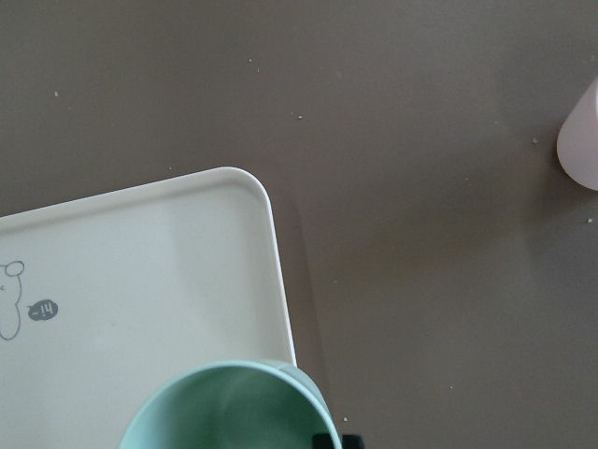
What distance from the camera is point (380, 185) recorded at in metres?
0.301

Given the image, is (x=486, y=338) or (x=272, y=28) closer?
(x=486, y=338)

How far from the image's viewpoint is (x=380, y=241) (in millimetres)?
298

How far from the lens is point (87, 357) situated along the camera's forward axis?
0.335 m

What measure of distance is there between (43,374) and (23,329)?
0.040 metres

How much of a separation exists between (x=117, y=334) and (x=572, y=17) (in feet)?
1.289

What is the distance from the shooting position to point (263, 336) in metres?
0.308

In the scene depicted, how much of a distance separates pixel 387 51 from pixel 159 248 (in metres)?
0.222

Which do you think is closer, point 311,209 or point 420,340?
point 420,340

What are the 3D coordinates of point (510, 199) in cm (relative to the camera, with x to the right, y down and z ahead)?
(13.8, -1.5, 28.3)

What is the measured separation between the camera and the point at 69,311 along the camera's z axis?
0.342 metres

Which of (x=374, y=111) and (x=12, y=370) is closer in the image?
(x=374, y=111)

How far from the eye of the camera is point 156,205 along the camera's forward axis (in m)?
0.335

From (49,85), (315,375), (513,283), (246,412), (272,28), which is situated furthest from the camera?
(49,85)

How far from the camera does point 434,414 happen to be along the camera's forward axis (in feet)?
0.920

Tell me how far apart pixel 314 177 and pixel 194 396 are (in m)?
0.166

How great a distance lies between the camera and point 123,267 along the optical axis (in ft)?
1.102

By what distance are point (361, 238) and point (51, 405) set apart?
0.900 ft

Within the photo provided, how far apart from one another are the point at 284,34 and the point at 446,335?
0.805 ft

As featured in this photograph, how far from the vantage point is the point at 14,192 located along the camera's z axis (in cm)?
36.5

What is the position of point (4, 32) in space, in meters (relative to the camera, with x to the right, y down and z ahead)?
(-0.264, -0.170, 0.383)

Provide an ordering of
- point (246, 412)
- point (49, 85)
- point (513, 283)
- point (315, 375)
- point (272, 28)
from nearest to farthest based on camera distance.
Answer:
point (246, 412)
point (513, 283)
point (315, 375)
point (272, 28)
point (49, 85)

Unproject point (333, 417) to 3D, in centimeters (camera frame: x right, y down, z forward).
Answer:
(2.2, 13.2, 29.3)
